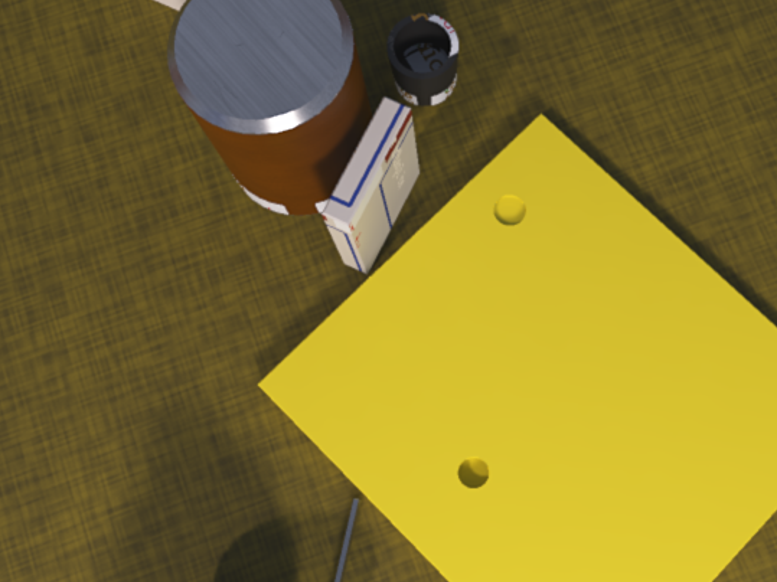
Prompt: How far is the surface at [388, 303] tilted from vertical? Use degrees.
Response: 90

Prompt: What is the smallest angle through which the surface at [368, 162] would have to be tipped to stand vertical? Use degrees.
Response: 90

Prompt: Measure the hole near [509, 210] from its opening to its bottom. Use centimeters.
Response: 0.3

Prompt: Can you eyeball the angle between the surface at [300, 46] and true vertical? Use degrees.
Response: 90

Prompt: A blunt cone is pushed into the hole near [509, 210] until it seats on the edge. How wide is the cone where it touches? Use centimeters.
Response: 1.6

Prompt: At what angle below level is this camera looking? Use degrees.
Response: 75

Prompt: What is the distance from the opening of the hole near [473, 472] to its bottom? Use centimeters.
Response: 0.8

